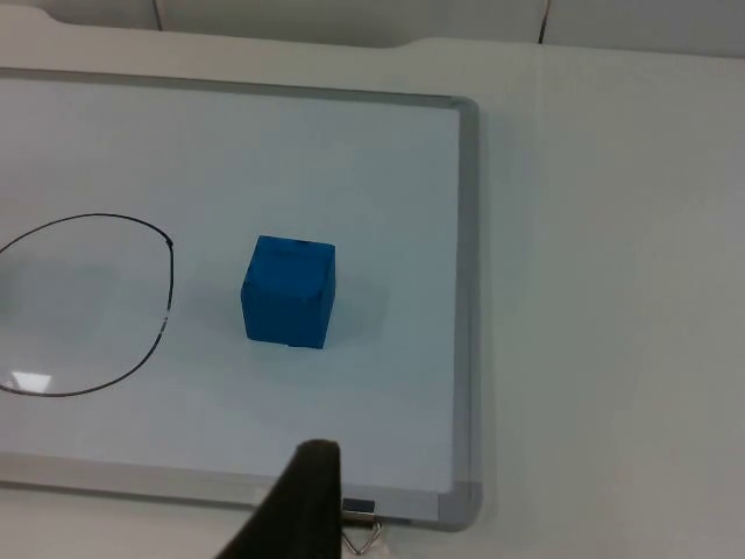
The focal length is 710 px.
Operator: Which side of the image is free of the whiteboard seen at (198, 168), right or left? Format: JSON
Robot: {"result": "right"}
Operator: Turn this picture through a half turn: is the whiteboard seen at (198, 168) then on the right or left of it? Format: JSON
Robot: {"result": "right"}
